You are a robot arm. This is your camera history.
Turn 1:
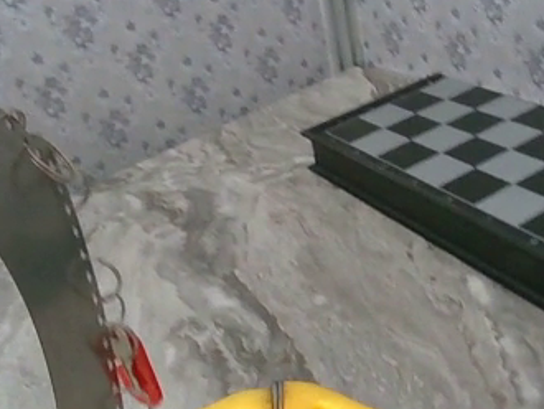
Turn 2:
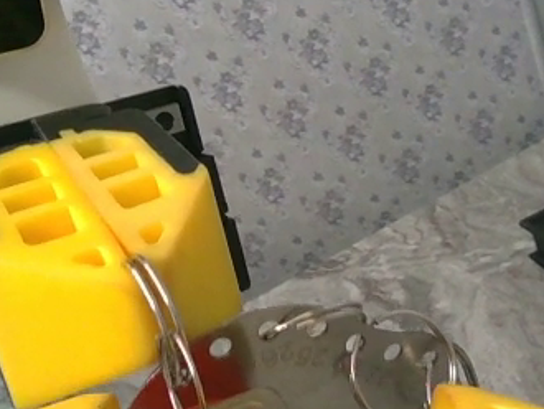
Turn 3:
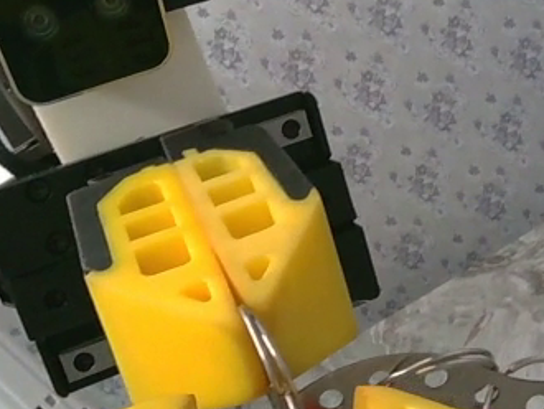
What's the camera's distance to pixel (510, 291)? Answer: The camera is 65.9 cm from pixel (510, 291).
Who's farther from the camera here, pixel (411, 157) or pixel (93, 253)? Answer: Pixel (411, 157) is further away.
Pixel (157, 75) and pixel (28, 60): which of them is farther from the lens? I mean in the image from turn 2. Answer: Probably pixel (157, 75).
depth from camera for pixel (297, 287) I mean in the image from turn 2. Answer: Roughly 76.2 cm from the viewpoint.
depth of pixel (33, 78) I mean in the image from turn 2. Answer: 17.3 cm, roughly.
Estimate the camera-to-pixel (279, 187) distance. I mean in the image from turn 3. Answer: Roughly 13.9 cm.
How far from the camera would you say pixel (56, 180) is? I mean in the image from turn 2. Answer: About 13.5 cm from the camera.
